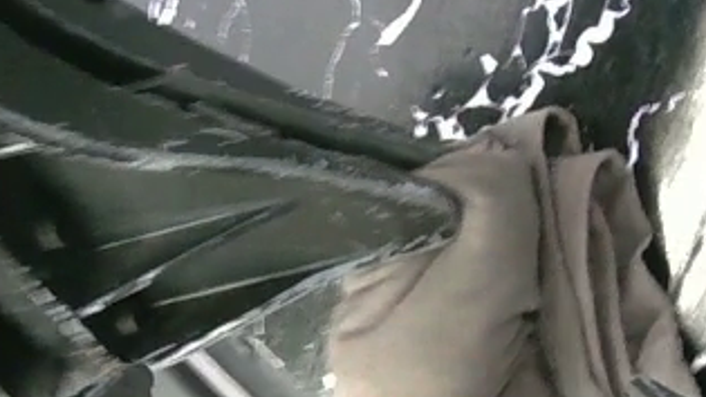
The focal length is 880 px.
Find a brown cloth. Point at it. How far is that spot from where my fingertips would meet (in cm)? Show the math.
Where the fingertips would meet: pixel (377, 393), depth ≈ 14.9 cm
Brown cloth: pixel (485, 357), depth ≈ 18.1 cm
Forward = object depth − fingertip depth = 18.1 − 14.9 = 3.2 cm
Right of the fingertips ≈ 2.2 cm
Down from the fingertips ≈ -0.3 cm
Straight-line distance = √(forward² + right² + down²) = √(3.2² + 2.2² + (-0.3)²) = 3.9 cm
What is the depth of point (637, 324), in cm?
19.5
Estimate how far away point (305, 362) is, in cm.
29.2
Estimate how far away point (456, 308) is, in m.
0.181
